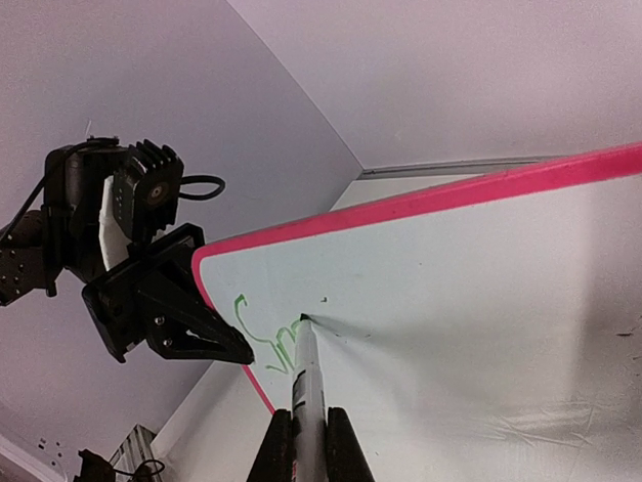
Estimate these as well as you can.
which one closer to camera, the point at (241, 251) or the white marker at pixel (307, 391)? Use a full sentence. Between the point at (241, 251) and the white marker at pixel (307, 391), the lens is nearest to the white marker at pixel (307, 391).
The white marker at pixel (307, 391) from the point at (241, 251), distance? A rough figure will do. Use a full sentence. The distance separating the white marker at pixel (307, 391) and the point at (241, 251) is roughly 3 inches.
the depth at the point at (95, 319)? A rough figure will do. Use a full sentence. The picture puts the point at (95, 319) at a depth of 7 inches.
Determine whether the point at (199, 402) is positioned at a distance of less than 49 inches from the camera. Yes or no? Yes.
What's the depth of the point at (468, 165) in this frame? A rough figure will do. Use a full sentence. The distance between the lens and the point at (468, 165) is 22 inches.
Depth estimate for the point at (200, 289), please. A rough figure will do. Use a full sentence. Looking through the camera, the point at (200, 289) is about 8 inches away.
